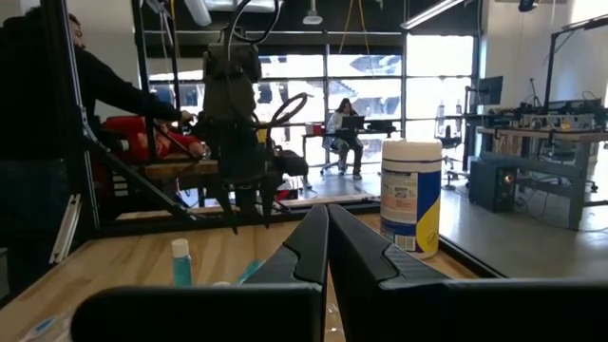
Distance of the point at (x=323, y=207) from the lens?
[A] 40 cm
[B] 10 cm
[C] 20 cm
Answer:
[B] 10 cm
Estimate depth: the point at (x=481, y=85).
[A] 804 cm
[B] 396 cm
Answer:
[B] 396 cm
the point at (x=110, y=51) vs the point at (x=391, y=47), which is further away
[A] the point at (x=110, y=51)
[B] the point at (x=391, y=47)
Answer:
[B] the point at (x=391, y=47)
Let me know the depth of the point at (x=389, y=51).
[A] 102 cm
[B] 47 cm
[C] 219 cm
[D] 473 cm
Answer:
[D] 473 cm
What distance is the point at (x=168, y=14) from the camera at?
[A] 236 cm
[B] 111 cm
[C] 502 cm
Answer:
[A] 236 cm
